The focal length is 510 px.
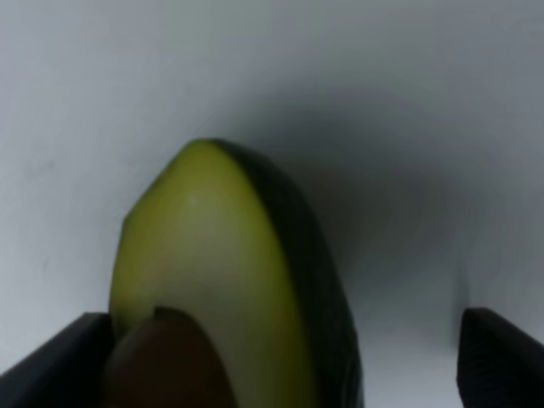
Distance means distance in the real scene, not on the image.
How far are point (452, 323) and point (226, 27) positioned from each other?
85 mm

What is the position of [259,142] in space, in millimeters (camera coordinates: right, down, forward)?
(-3, -16, 131)

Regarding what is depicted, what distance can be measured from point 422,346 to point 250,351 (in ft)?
0.201

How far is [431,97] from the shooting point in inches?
4.92

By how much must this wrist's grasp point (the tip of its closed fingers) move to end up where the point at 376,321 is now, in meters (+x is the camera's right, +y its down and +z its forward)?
(0.024, 0.000, 0.016)

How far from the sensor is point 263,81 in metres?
0.127

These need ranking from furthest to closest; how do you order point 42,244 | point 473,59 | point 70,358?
point 42,244 → point 473,59 → point 70,358

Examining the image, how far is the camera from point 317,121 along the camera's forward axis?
0.128 m

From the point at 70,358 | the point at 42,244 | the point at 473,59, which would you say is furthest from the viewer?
the point at 42,244

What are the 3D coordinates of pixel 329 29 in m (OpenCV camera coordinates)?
(0.014, -0.042, 0.123)

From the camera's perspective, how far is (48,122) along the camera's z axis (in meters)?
0.134

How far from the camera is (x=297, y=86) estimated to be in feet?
0.414

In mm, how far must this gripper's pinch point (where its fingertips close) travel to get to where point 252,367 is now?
26

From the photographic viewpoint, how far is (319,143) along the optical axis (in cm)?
12.9

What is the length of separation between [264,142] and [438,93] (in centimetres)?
4.4

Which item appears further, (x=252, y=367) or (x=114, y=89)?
(x=114, y=89)

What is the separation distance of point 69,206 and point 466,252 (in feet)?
0.344

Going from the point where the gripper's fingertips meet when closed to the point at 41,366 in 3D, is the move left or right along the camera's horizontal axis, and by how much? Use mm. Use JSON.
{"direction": "left", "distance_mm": 45}

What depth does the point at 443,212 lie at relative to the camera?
0.430 feet

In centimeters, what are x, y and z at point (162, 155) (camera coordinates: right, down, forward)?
(-2.8, -1.3, 13.4)

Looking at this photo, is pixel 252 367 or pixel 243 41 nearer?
pixel 252 367

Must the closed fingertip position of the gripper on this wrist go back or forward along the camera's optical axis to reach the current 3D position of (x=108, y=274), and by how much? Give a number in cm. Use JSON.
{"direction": "forward", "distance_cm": 2.4}

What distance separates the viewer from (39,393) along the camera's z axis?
0.083 meters

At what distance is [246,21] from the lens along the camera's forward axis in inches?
4.88

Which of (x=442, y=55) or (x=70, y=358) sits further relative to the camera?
(x=442, y=55)
